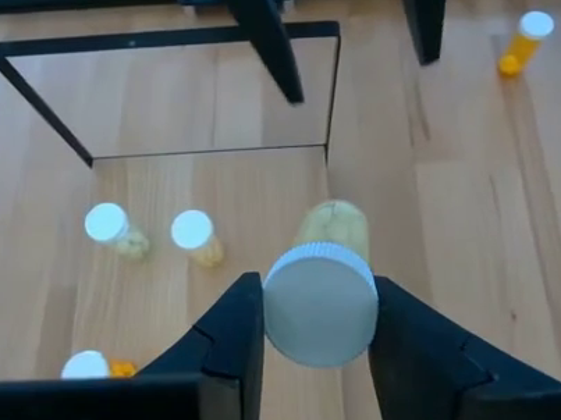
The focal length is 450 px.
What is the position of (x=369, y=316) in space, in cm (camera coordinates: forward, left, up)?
(9.6, -1.9, -2.3)

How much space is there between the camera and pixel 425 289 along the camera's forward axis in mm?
377

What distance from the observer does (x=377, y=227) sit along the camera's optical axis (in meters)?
0.401

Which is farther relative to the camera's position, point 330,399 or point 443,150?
point 443,150

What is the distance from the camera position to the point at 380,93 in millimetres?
455

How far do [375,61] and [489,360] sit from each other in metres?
0.448

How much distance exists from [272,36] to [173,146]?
0.335 metres

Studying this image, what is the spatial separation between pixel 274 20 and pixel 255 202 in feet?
0.824

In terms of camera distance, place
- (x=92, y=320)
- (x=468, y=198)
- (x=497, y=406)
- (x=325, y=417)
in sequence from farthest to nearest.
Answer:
(x=468, y=198), (x=92, y=320), (x=325, y=417), (x=497, y=406)

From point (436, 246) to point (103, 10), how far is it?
1.456 feet

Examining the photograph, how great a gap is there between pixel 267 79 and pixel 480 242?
0.260 m

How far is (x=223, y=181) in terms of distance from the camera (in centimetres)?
37.7

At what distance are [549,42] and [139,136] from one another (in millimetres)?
432

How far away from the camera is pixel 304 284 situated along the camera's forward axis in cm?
9.7

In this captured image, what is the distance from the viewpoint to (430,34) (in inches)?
4.75

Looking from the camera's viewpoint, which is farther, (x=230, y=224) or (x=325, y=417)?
(x=230, y=224)

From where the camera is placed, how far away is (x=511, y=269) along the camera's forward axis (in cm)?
38.0

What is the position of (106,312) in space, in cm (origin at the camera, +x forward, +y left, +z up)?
(33.9, 13.2, -7.8)

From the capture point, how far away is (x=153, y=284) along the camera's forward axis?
13.61 inches

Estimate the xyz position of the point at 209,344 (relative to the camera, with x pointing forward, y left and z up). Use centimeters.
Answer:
(7.0, 1.1, -2.1)

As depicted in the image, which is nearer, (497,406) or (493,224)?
(497,406)

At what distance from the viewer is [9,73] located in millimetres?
257

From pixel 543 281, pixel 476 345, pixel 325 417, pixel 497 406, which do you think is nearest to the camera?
pixel 497 406
